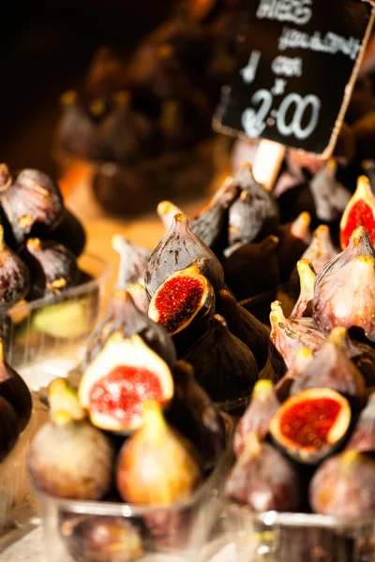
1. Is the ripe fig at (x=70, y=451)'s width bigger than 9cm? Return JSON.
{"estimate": false}
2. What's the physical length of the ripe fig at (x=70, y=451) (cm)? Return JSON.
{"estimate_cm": 5.9}
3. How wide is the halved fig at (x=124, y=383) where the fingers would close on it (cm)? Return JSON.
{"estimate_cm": 4.9}
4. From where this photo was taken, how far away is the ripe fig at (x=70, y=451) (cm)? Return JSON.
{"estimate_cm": 56.4}
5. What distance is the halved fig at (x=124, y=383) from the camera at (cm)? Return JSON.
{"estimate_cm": 59.6}
